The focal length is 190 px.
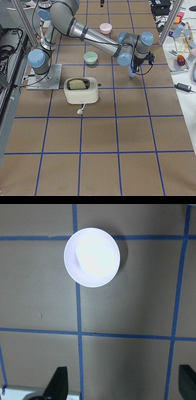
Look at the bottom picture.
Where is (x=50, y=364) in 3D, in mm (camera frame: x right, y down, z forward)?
(-140, 186, 577)

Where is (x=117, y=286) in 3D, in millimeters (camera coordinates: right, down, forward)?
(47, -37, 464)

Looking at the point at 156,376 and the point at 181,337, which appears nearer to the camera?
the point at 181,337

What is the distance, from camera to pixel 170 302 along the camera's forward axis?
0.457 meters

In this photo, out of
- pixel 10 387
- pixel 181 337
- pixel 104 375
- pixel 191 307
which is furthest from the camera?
pixel 10 387

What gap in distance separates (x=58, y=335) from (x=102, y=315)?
0.459 ft

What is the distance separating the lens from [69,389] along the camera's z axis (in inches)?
23.64

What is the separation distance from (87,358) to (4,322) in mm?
254

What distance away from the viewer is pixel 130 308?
480mm

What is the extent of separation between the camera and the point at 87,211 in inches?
16.42

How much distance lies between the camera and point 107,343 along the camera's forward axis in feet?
1.720

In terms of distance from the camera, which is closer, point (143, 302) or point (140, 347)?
point (143, 302)

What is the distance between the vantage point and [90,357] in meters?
0.550

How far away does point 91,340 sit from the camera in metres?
0.529

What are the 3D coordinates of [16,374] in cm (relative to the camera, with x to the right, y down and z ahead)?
(-25.5, 22.9, 61.4)

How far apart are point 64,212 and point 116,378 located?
0.462 meters

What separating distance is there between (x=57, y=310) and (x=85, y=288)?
0.330ft

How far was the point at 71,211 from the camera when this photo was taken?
423 mm

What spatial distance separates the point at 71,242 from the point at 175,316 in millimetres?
303

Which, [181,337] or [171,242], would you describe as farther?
[181,337]

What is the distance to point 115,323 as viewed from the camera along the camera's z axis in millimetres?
500

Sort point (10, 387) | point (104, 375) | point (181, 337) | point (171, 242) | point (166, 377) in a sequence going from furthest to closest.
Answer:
point (10, 387)
point (104, 375)
point (166, 377)
point (181, 337)
point (171, 242)

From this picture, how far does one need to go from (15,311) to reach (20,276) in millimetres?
101
